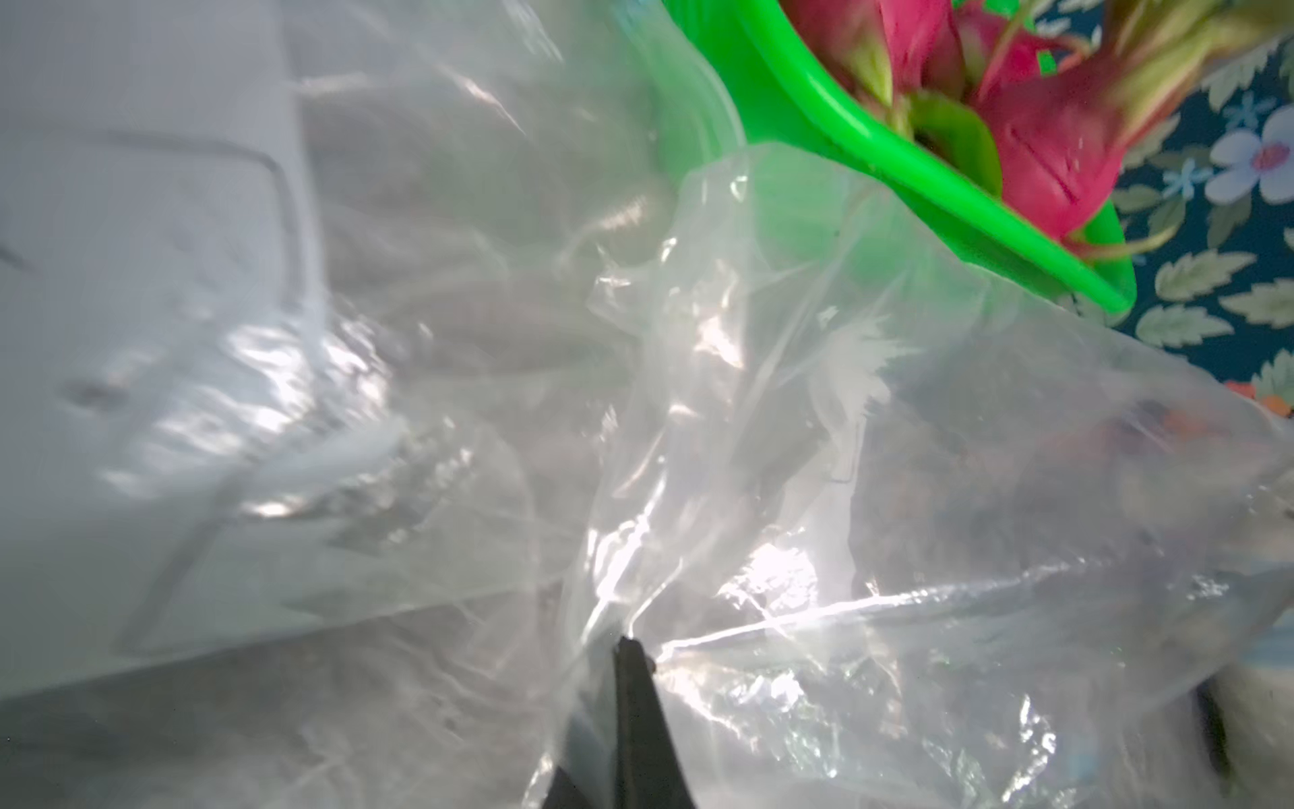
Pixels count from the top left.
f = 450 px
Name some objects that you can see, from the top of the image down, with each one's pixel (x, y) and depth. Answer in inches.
pink dragon fruit: [914, 45]; 10.5 in
green plastic basket: [780, 91]; 6.6 in
pink dragon fruit: [1062, 140]; 9.1 in

